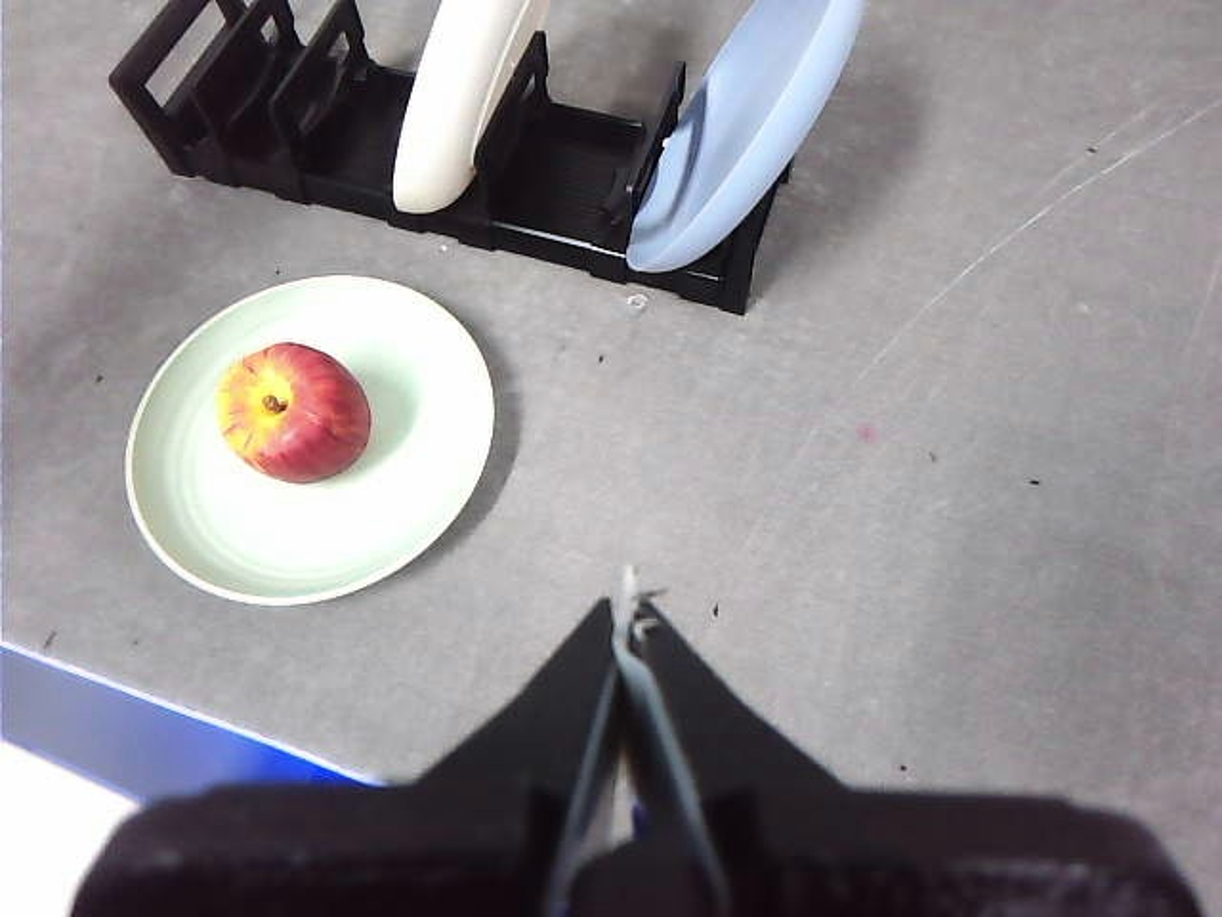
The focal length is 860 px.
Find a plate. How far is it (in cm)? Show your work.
Pixel: (249, 535)
Edges: (138, 526), (479, 355)
Apparent size = sqrt((479 - 138)^2 + (526 - 355)^2) = 381 px
True size ≈ 19.9 cm
Distance from the camera = focal length * true size / apparent size = 860 * 19.9 / 381 = 44.9 cm
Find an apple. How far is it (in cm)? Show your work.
Pixel: (294, 415)
Edges: (262, 350), (325, 477)
Apparent size = sqrt((325 - 262)^2 + (477 - 350)^2) = 142 px
True size ≈ 7.0 cm
Distance from the camera = focal length * true size / apparent size = 860 * 7.0 / 142 = 42.4 cm
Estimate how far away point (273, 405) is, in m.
0.427
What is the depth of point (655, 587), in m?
0.450
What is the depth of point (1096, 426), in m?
0.476
